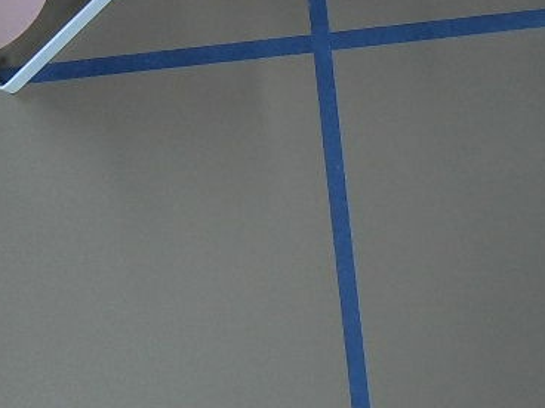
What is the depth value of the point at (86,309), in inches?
15.2 in.
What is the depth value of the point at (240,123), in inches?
14.9 in.
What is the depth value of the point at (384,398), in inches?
14.8 in.
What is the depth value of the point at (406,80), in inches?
14.7 in.
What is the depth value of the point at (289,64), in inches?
14.8 in.
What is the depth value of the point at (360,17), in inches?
14.7 in.
